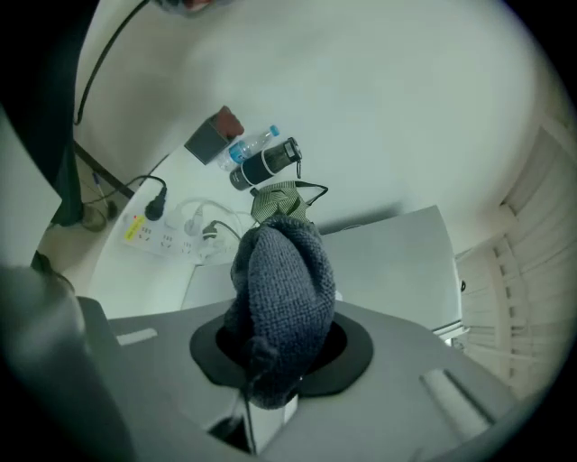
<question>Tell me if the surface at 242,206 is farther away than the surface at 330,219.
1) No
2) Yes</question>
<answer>1</answer>
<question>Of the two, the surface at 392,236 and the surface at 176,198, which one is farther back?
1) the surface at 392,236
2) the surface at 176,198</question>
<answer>1</answer>
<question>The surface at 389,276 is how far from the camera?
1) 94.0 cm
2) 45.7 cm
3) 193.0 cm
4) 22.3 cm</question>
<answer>2</answer>
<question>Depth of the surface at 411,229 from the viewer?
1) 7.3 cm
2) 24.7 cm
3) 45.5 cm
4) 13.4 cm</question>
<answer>3</answer>
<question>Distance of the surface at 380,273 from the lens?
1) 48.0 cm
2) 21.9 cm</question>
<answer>1</answer>
